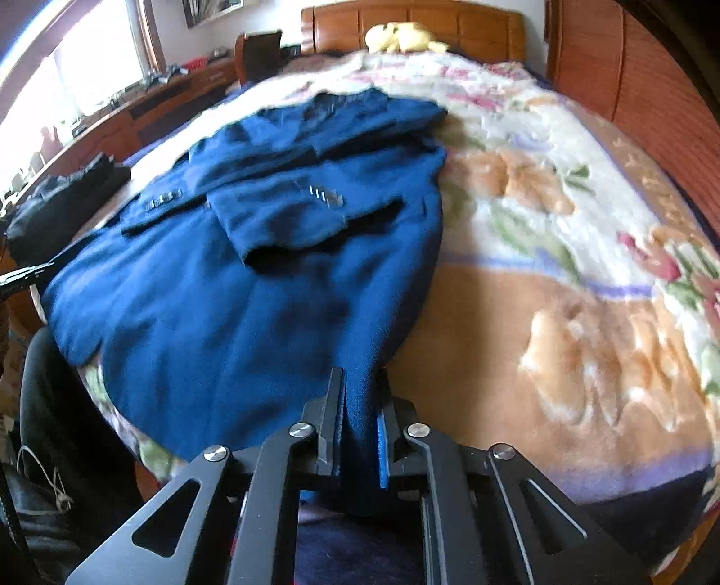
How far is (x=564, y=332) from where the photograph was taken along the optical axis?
13.8cm

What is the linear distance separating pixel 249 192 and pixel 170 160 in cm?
53.5

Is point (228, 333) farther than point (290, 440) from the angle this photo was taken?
Yes

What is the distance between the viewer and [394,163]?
0.263m

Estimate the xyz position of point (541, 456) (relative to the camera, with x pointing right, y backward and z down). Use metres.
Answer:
(0.094, -0.105, 0.077)

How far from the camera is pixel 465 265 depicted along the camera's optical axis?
18.4 centimetres

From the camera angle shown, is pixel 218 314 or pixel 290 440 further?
pixel 218 314

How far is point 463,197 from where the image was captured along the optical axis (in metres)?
0.237

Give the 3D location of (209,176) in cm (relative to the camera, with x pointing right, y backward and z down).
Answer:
(-17.1, -26.2, -14.9)

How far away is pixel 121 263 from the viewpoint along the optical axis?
0.214 meters

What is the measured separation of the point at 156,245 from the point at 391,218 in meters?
0.226

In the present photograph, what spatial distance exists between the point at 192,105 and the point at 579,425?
2031 mm

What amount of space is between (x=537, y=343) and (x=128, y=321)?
0.283 metres

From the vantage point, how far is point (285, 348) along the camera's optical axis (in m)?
0.145

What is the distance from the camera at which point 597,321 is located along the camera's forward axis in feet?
0.471

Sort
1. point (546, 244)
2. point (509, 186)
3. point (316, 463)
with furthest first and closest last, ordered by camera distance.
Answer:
1. point (509, 186)
2. point (546, 244)
3. point (316, 463)

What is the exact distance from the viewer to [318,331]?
0.153 m
